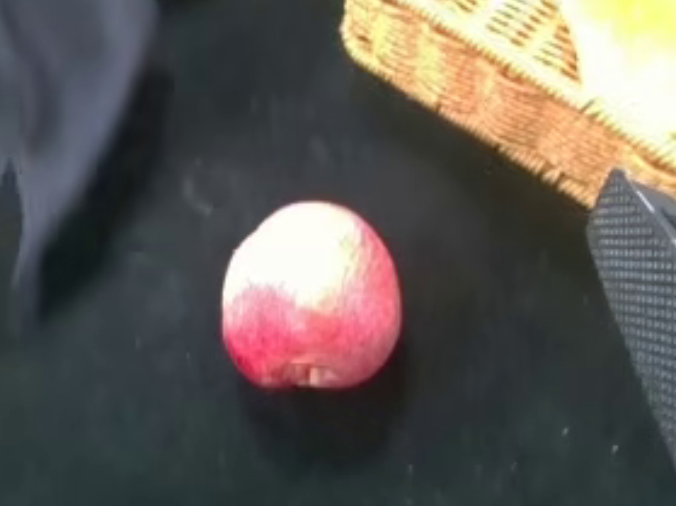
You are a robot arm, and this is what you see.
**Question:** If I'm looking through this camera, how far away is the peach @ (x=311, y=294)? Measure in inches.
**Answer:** I'd estimate 10.9 in.

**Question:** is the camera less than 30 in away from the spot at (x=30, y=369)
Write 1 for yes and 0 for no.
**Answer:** 1

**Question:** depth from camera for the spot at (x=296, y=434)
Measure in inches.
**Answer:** Estimated at 12.7 in.

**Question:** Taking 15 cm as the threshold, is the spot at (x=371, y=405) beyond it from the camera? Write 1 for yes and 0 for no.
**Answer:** 1

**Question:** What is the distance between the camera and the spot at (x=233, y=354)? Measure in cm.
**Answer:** Around 29.6 cm.

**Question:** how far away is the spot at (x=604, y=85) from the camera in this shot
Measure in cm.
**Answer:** Roughly 32.5 cm from the viewpoint.

